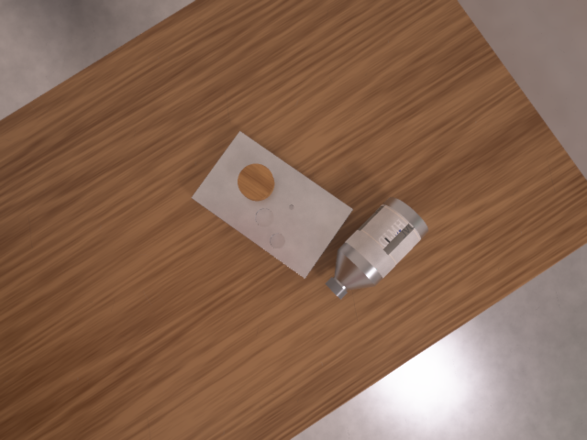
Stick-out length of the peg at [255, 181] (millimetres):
19 millimeters
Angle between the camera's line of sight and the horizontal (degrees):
86 deg
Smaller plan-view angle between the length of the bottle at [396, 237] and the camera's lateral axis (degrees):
45 deg
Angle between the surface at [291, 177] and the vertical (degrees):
90 deg
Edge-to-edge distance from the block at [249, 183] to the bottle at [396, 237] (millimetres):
15 millimeters
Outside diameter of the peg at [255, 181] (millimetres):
50 millimeters
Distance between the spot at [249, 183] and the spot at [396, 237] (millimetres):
208 millimeters
